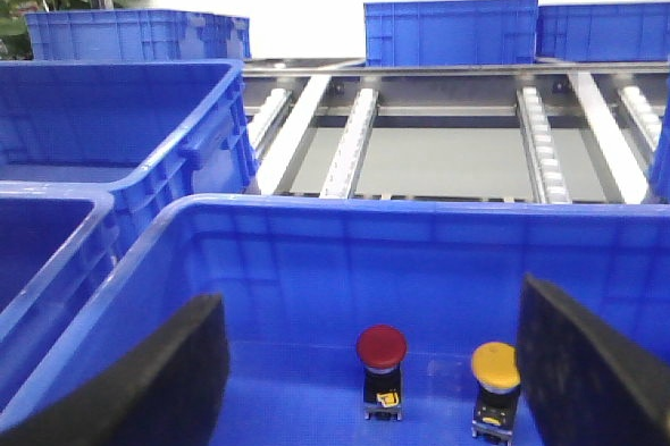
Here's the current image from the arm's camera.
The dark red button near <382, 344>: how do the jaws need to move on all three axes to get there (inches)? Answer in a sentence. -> The arm brings its fingertips to the dark red button near <382, 344> by translating the gripper 0 inches right, 8 inches down and 10 inches forward.
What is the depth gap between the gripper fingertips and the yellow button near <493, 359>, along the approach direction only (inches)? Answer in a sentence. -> The approach depth from the fingertips to the yellow button near <493, 359> is about 9 inches.
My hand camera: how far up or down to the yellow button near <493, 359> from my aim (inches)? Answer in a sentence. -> The gripper's vertical error to the yellow button near <493, 359>, expressed in its own frame, is 8 inches down.
